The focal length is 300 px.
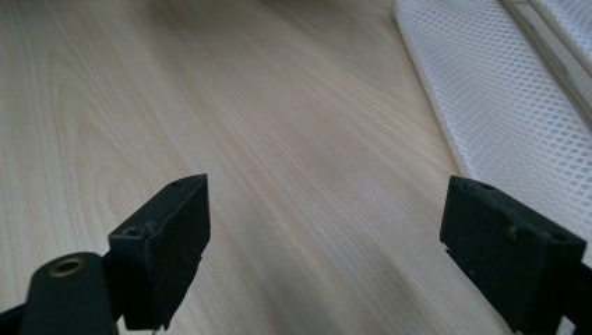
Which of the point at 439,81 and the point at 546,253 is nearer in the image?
the point at 546,253

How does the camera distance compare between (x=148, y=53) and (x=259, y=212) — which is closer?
(x=259, y=212)

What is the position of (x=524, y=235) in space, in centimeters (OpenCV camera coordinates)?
(5.1, 1.5, 6.6)

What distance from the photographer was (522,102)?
153mm

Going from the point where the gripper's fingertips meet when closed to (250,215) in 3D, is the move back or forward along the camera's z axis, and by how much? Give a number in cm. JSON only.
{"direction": "forward", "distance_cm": 2.6}

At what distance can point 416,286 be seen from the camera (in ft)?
0.389

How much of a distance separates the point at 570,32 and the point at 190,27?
0.750 ft

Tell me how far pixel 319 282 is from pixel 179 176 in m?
0.085

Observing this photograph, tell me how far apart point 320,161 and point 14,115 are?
0.184 meters

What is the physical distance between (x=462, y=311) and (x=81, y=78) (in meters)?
0.244

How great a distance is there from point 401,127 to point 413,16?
86 millimetres

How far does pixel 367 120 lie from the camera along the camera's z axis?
0.164m

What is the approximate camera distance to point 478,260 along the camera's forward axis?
0.080 meters

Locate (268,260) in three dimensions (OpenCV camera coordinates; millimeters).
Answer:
(-11, 39, 127)

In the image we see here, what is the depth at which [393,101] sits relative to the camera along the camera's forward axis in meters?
0.171

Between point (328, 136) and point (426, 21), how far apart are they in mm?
105

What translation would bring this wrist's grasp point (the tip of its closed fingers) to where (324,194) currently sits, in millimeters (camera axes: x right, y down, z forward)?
(5, 4, 30)

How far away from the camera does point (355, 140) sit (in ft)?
0.518

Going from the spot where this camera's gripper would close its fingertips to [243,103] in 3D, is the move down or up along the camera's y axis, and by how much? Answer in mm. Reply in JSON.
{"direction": "up", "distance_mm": 46}

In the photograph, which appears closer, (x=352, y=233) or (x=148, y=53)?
(x=352, y=233)

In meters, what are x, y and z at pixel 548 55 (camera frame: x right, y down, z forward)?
(0.136, -0.061, 0.162)

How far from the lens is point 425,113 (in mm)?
165

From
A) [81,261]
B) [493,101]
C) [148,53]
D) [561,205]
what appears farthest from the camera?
[148,53]

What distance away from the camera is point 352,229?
0.132m

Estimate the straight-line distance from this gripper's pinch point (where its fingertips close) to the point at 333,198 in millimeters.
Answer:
30

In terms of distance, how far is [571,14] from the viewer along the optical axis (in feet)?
0.526

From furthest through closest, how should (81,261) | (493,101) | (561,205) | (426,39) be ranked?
1. (426,39)
2. (493,101)
3. (561,205)
4. (81,261)
